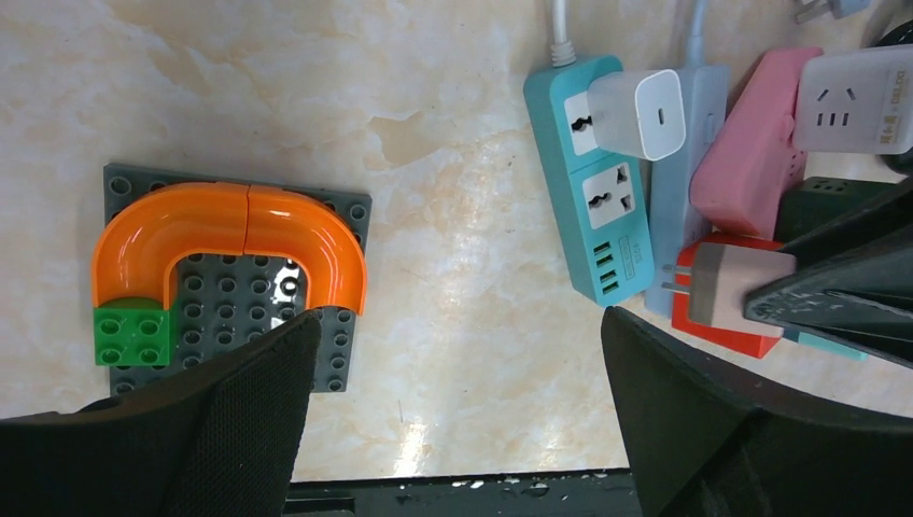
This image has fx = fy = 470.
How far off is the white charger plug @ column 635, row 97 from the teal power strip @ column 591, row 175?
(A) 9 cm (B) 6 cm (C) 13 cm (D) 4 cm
(B) 6 cm
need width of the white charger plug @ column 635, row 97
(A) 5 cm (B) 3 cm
(A) 5 cm
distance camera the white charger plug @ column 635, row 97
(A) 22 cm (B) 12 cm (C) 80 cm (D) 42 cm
(A) 22 cm
